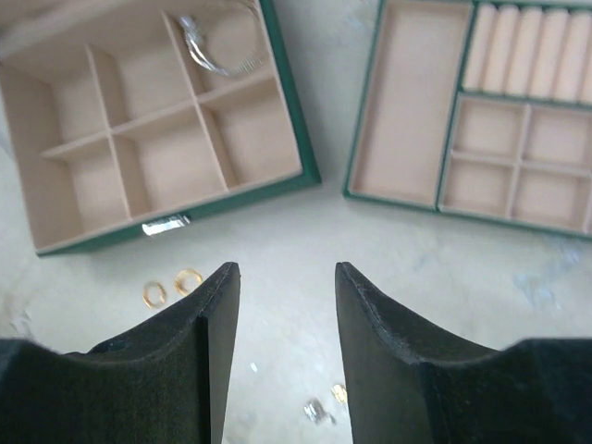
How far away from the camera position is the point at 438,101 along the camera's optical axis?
0.31 meters

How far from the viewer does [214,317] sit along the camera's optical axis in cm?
9.7

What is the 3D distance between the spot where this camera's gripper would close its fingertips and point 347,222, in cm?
18.0

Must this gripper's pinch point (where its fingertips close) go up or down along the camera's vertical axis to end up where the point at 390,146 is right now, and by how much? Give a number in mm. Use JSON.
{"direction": "up", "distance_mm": 77}

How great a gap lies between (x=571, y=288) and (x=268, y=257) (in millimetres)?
227

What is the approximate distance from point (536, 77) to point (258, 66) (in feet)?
0.68

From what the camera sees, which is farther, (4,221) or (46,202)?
(4,221)

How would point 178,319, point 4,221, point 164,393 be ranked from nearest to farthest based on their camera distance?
1. point 164,393
2. point 178,319
3. point 4,221

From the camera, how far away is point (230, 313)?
124 mm

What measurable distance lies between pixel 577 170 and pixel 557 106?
0.160ft

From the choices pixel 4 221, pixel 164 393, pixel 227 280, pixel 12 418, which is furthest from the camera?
pixel 4 221

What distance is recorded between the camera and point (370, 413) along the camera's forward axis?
0.278 ft

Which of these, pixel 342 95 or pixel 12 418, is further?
pixel 342 95

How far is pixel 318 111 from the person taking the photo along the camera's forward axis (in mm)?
329

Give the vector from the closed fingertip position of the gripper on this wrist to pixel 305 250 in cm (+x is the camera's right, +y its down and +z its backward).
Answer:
(1.1, 0.5, -18.0)

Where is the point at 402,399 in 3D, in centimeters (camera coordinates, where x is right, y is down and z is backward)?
(1.6, 2.7, -6.1)

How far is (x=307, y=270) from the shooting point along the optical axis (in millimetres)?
329

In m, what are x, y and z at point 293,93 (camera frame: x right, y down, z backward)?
(-0.002, -0.098, -0.309)

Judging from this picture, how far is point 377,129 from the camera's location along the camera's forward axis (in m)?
0.32

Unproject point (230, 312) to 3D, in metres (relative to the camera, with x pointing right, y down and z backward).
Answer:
(-0.020, 0.028, -0.124)

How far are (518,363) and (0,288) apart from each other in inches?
18.80

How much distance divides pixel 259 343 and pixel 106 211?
18.2 cm

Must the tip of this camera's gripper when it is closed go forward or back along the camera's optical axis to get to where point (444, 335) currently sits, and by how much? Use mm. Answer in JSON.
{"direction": "back", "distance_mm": 69}

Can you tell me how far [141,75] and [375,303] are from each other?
335 mm

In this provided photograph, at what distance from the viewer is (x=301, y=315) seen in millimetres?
330

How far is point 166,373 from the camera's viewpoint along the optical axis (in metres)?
0.06
